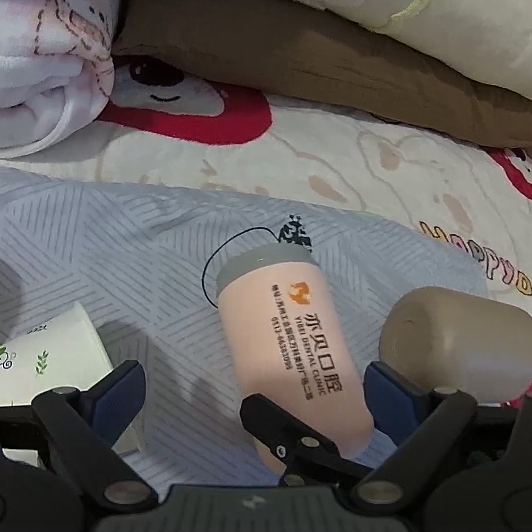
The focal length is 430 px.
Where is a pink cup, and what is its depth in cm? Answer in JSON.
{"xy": [291, 350], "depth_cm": 19.7}
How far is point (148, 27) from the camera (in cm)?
30.1
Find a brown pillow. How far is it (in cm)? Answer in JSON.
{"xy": [304, 55], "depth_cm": 36.3}
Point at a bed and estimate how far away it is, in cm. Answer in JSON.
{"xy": [72, 234], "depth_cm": 24.3}
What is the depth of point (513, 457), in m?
0.063
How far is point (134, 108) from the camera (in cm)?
34.2
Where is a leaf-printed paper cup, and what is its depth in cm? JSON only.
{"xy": [26, 367], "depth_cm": 14.8}
